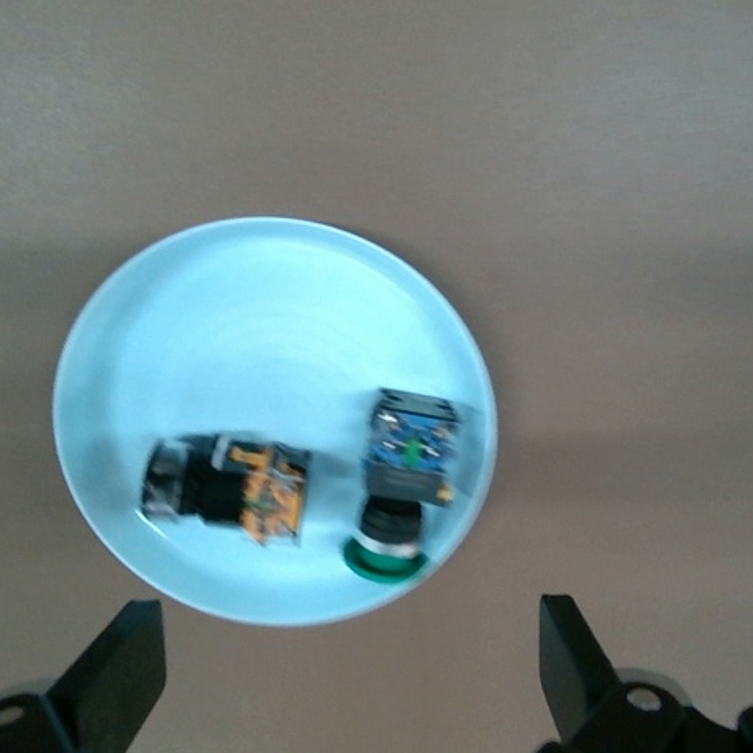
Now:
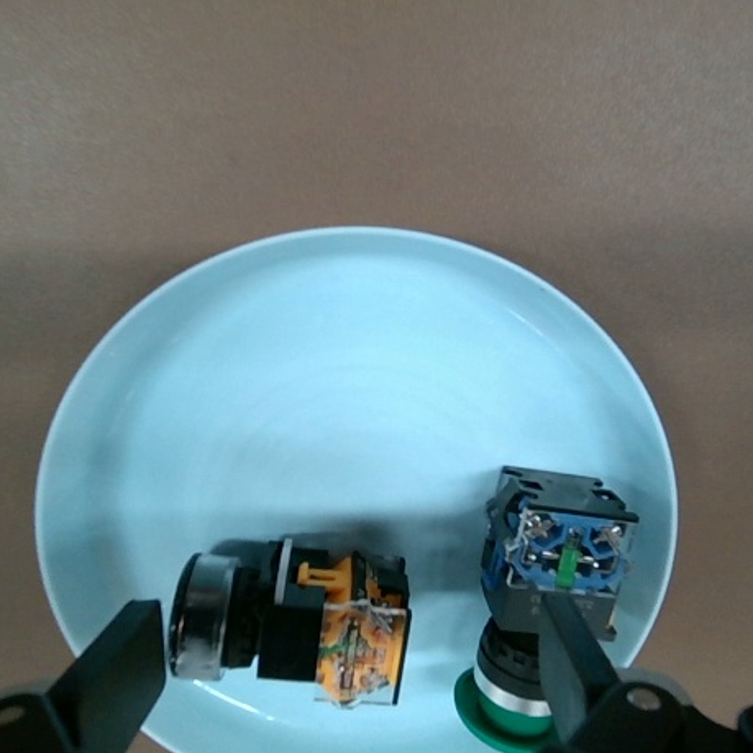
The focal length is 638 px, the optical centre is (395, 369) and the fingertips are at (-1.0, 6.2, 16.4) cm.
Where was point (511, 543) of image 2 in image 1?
[375, 435]
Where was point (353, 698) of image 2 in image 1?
[267, 539]
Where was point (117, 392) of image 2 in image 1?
[110, 328]
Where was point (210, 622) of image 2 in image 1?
[170, 482]
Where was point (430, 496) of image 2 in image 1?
[329, 407]
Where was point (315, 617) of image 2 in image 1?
[239, 478]
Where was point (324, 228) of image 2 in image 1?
[256, 217]
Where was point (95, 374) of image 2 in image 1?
[95, 313]
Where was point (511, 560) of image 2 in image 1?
[373, 446]
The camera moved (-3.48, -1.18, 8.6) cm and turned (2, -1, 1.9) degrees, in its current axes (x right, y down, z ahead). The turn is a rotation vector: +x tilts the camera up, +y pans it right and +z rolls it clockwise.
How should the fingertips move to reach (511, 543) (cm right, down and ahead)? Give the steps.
In image 1: (375, 435)
Lens distortion: small
Corrected for the turn = (375, 435) rotated by (-2, 1, -1.9) degrees = (389, 458)
Disparity in x = 389 - 511 = -122 px
Pixels from centre = 389 - 395 = -6 px
Depth = (focal length · move right - pixels from centre · move ahead) / disparity = (638 · (-3.48) - (-6) · 8.6) / (-122) = (-2220.24 - (-51.6)) / (-122) = -2168.64 / (-122) = 17.8 cm
Right of the camera = (x - centre x) · depth / focal length = (511 - 395) · 17.8 / 638 = 3.2 cm
Down from the camera = (y - centre y) · depth / focal length = (543 - 369) · 17.8 / 638 = 4.9 cm
From the fingertips = (right, down, depth) - fingertips = (3.2, 4.9, 17.8) - (-1.0, 6.2, 16.4) = (4.2, -1.3, 1.4) cm
Between the fingers? maybe
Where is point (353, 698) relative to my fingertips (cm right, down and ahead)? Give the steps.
In image 1: (267, 539)
Lens distortion: small
Corrected for the turn = (267, 539) rotated by (-2, 1, -1.9) degrees = (283, 566)
Disparity in y = 566 - 698 = -132 px
Pixels from centre = 566 - 369 = 197 px
Depth = (focal length · move down - pixels from centre · move ahead) / disparity = (638 · (-1.18) - 197 · 8.6) / (-132) = (-752.84 - 1694.2) / (-132) = -2447.04 / (-132) = 18.5 cm
Right of the camera = (x - centre x) · depth / focal length = (353 - 395) · 18.5 / 638 = -1.2 cm
Down from the camera = (y - centre y) · depth / focal length = (698 - 369) · 18.5 / 638 = 9.5 cm
From the fingertips = (right, down, depth) - fingertips = (-1.2, 9.5, 18.5) - (-1.0, 6.2, 16.4) = (-0.2, 3.3, 2.1) cm
Between the fingers? no
